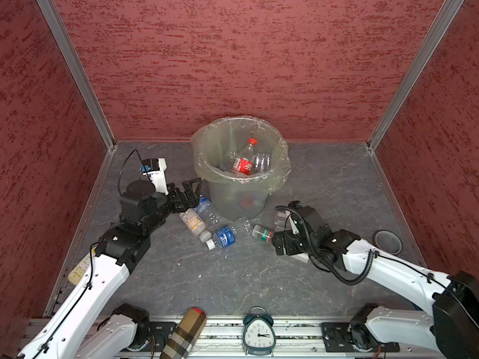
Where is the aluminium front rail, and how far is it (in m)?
(215, 336), 0.770 m
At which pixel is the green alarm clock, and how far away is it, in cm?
(259, 335), 72.8 cm
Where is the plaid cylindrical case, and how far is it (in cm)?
(178, 345), 71.3 cm
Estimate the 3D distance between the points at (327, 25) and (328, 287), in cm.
81.7
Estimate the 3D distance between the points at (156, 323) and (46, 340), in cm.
41.1
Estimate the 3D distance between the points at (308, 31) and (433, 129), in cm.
52.3
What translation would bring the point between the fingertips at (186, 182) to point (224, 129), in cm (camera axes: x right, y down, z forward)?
10.1, -16.7, 15.6
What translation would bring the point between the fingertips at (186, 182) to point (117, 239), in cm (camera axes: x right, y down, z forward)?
-10.2, 10.0, -21.8
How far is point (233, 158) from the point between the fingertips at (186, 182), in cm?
26.5
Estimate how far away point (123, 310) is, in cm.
66.8
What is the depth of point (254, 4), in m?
0.82
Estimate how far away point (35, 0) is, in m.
0.80
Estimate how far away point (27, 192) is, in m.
0.77
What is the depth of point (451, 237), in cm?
83.5
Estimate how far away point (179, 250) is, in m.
0.93
